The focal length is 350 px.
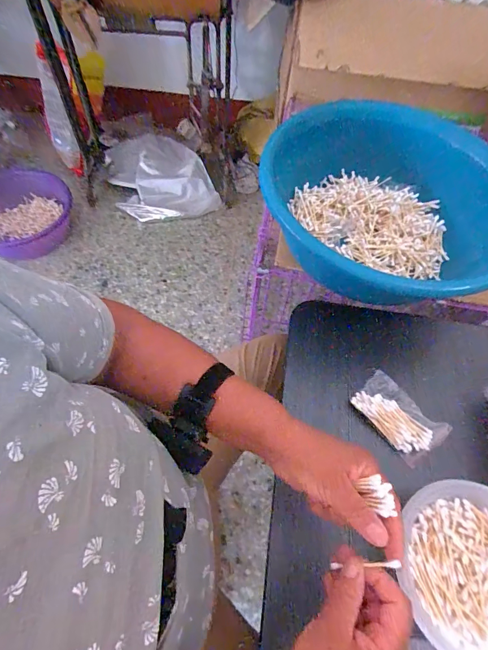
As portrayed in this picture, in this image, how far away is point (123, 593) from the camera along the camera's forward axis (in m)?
0.226

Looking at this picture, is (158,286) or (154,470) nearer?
(154,470)

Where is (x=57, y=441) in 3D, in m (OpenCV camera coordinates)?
(-0.110, 0.069, 0.210)

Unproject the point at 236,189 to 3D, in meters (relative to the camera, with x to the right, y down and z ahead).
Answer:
(-0.029, -0.514, 1.349)

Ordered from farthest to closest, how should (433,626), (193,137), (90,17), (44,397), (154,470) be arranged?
(193,137), (90,17), (433,626), (154,470), (44,397)

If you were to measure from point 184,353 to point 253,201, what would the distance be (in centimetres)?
107.5

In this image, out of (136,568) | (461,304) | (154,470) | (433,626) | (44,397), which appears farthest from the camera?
(461,304)

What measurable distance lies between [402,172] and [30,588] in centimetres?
75.5

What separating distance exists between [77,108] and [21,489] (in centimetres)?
151.2

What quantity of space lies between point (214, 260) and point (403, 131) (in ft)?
2.356

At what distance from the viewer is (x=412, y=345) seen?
0.598 metres

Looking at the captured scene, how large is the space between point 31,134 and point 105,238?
507 millimetres

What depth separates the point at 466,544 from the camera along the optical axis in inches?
15.15

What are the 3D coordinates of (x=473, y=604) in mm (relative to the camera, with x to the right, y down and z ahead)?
(231, 282, 358)

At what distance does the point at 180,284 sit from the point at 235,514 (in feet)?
2.282

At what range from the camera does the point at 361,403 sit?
19.54 inches

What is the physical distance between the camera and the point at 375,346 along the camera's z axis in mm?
591

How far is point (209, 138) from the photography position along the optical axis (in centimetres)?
129.7

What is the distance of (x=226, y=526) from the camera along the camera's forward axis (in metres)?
0.866

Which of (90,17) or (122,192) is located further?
(122,192)

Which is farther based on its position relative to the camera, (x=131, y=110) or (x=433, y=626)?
(x=131, y=110)

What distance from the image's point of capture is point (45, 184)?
1.143 metres

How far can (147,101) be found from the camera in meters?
1.300
